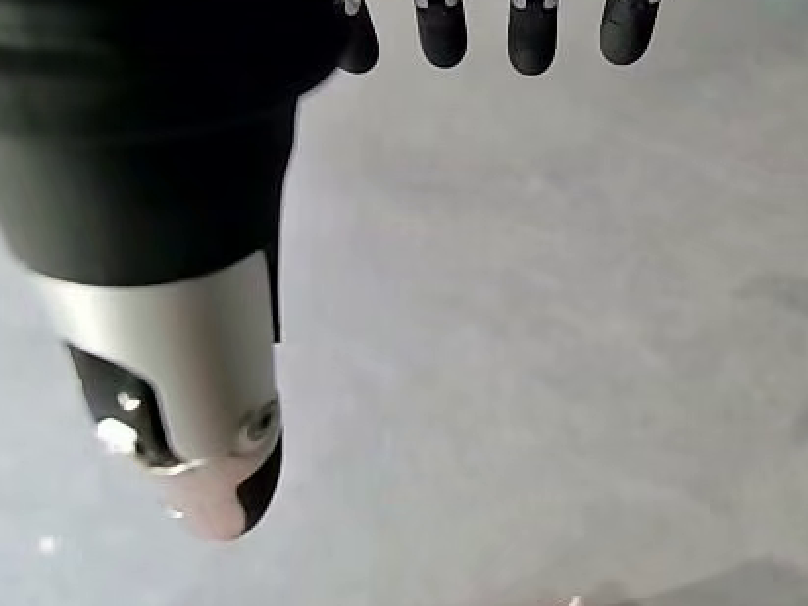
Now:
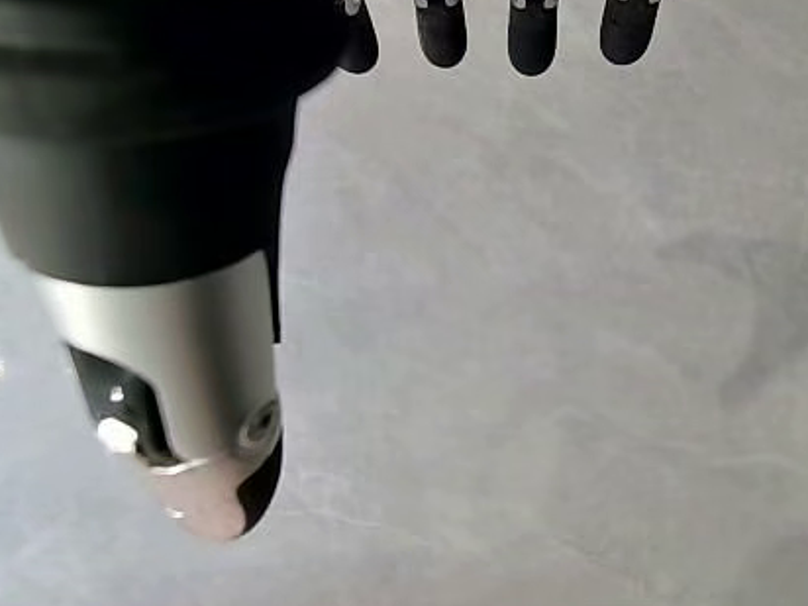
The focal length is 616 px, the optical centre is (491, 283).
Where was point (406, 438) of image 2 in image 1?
out of view
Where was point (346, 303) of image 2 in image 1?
[371, 485]
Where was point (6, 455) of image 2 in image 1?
out of view
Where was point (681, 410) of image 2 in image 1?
[723, 546]
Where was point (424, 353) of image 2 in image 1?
[453, 526]
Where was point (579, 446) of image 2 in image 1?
[624, 602]
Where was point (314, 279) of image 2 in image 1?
[338, 466]
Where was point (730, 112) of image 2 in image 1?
[713, 238]
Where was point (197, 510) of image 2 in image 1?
on the gripper
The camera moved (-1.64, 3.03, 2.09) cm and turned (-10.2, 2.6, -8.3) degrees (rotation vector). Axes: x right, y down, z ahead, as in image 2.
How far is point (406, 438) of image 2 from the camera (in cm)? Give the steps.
Match in image 1: out of view, so can't triangulate
Depth ≈ 36.5 cm
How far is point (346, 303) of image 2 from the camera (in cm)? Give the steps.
Match in image 1: (371, 485)
Lens distortion: small
Without the rotation = (371, 485) rotated by (10.2, -2.6, 8.3) degrees = (327, 350)
Shift in y = 350 − 303 = 47 px
Pixels from centre = 350 − 283 = 67 px
Depth = (focal length × move down − pixels from centre × move ahead) ÷ shift = (616 × 3.03 − 67 × 2.09) ÷ 47 = (1866.48 − 140.03) ÷ 47 = 1726.45 ÷ 47 = 36.7 cm
